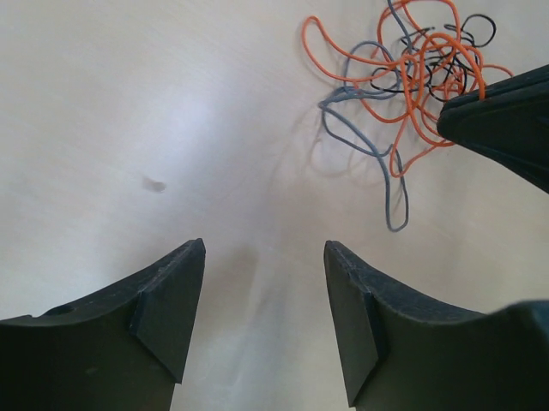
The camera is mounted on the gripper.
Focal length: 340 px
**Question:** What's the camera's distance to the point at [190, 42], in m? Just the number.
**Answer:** 0.192

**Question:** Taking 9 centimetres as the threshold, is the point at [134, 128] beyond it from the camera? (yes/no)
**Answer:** Yes

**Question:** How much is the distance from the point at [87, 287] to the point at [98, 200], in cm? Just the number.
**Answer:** 4.3

